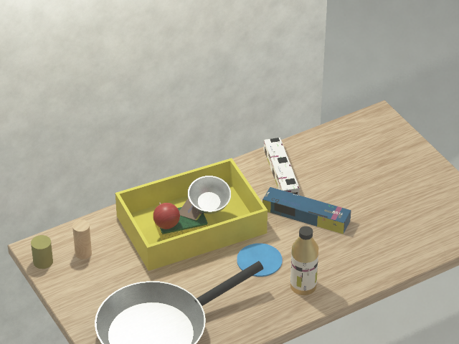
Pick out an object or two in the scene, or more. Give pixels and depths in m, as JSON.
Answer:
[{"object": "coaster", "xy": [262, 255], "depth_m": 3.477}]

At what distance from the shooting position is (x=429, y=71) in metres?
5.37

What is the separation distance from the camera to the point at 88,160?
391.2 centimetres

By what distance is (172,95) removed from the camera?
3.93 m

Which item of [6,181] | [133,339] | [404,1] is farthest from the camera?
[404,1]

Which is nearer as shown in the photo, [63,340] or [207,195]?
[207,195]

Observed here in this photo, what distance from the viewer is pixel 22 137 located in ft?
12.29

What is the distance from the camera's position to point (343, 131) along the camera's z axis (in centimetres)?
381.2

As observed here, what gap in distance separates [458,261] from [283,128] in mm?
901

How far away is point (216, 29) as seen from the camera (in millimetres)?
3871

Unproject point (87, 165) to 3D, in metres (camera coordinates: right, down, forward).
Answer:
(-0.369, -0.016, 3.923)

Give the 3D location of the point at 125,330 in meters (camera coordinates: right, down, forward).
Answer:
(-0.229, 0.348, 3.303)

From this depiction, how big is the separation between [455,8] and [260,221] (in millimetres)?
2406

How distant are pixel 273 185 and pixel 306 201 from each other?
0.418ft

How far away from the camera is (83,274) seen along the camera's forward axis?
3.44 metres

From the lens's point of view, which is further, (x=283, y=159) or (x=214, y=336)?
(x=283, y=159)

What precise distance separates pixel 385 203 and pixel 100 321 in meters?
0.78

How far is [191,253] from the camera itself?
136.54 inches
